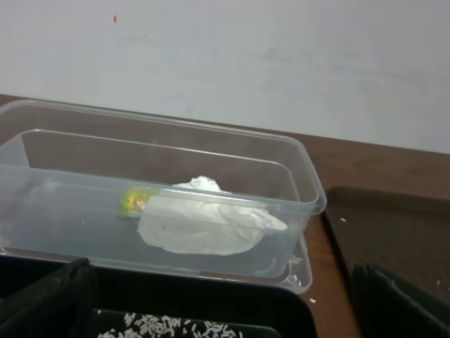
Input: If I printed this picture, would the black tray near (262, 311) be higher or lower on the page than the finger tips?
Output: Lower.
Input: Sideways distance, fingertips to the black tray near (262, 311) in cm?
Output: Right by 3 cm.
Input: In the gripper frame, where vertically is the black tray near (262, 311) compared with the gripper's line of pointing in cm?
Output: Down by 14 cm.
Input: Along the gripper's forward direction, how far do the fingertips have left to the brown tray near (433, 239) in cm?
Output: Around 24 cm.
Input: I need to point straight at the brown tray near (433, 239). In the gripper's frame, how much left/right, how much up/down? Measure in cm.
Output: Right by 27 cm, then down by 18 cm.
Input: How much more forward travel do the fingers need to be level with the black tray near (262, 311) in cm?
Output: Around 10 cm.
